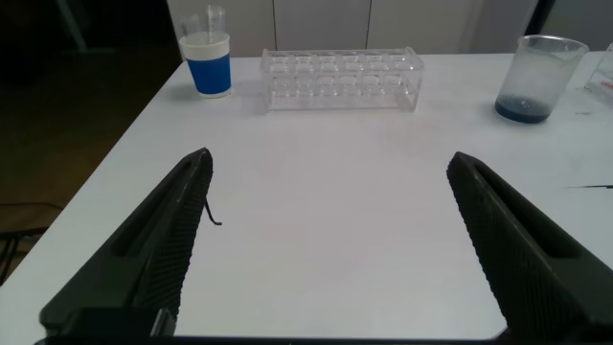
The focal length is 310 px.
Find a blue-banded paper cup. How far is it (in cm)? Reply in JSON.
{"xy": [207, 57], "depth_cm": 47.9}
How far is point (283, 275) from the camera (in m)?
0.275
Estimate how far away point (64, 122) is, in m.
1.941
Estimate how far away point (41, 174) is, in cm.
155.5
